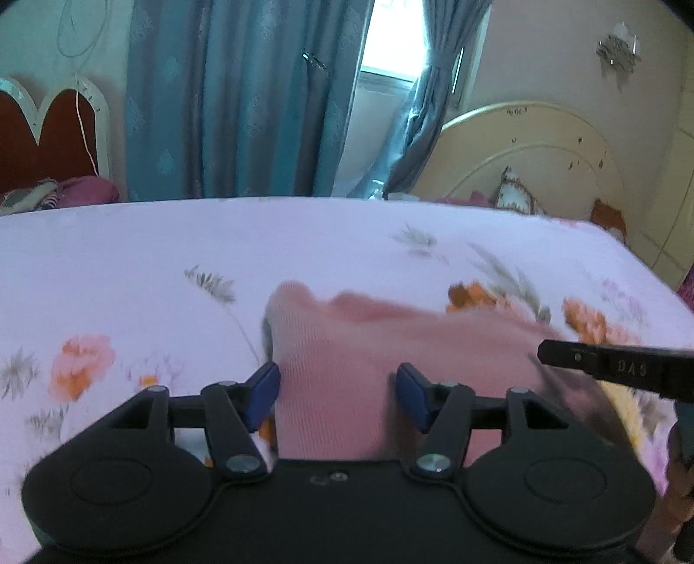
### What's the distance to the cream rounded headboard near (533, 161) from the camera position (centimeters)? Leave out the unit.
126.0

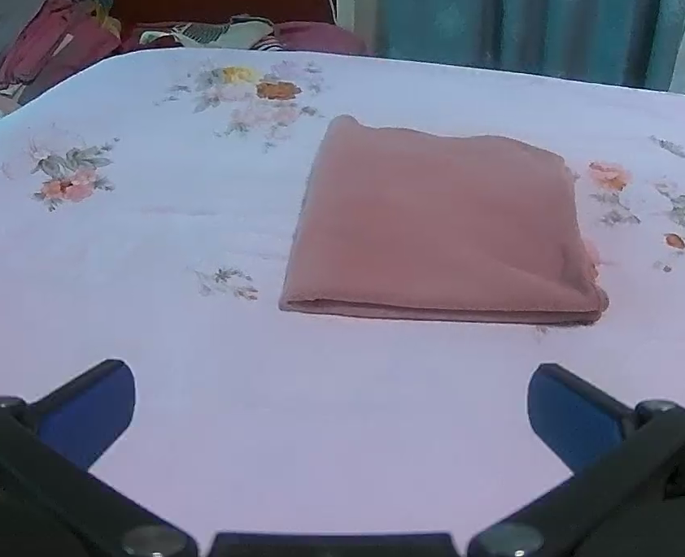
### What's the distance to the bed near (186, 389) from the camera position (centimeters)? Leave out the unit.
42.4

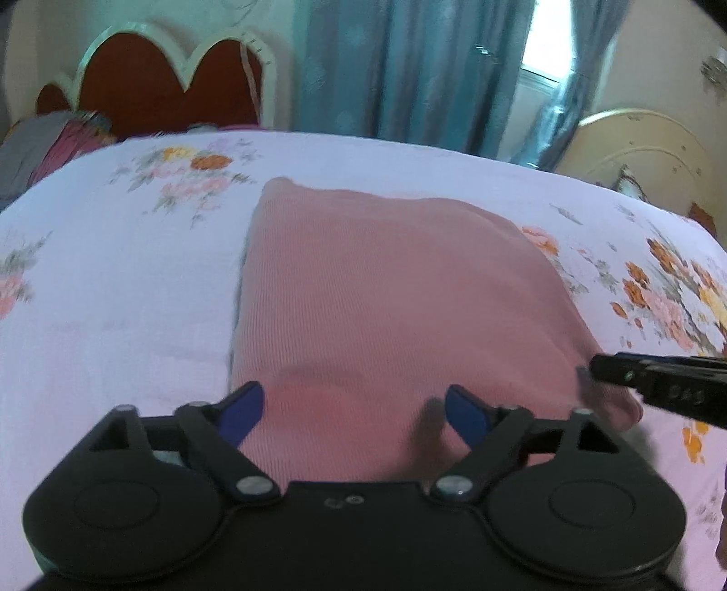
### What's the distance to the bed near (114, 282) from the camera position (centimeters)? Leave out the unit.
23.8

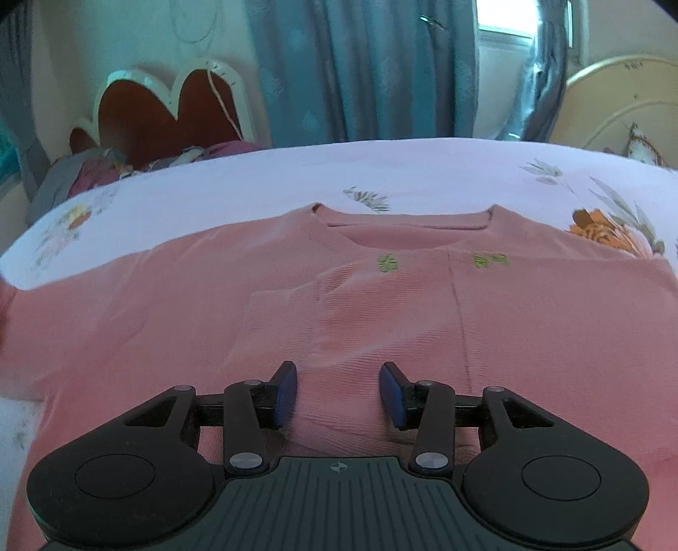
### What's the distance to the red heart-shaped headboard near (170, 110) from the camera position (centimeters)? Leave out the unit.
120.1

